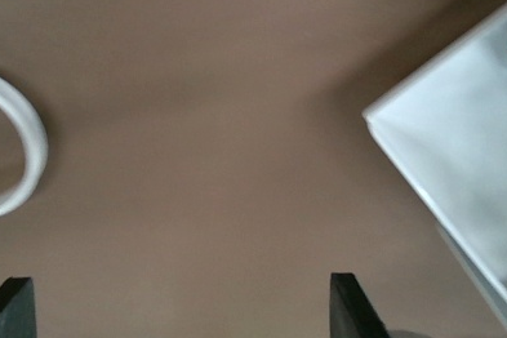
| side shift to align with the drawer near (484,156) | 26.3cm right |
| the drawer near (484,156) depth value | 47.1cm |
